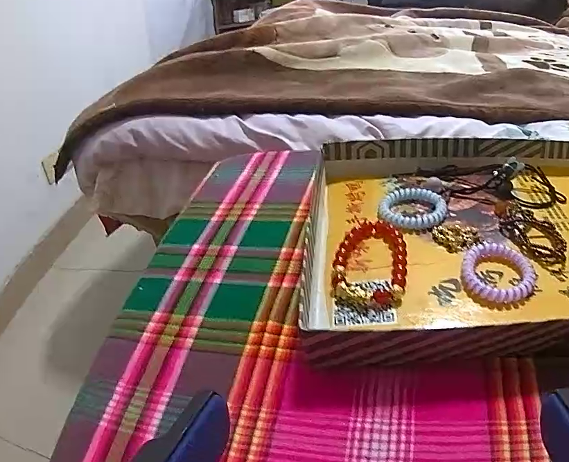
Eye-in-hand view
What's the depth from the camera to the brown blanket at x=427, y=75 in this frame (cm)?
80.8 cm

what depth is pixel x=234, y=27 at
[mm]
2396 mm

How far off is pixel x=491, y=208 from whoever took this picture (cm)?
32.3 cm

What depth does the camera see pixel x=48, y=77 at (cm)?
126.4 cm

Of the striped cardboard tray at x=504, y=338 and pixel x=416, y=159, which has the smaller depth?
The striped cardboard tray at x=504, y=338

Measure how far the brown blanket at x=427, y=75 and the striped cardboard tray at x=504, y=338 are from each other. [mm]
742 mm

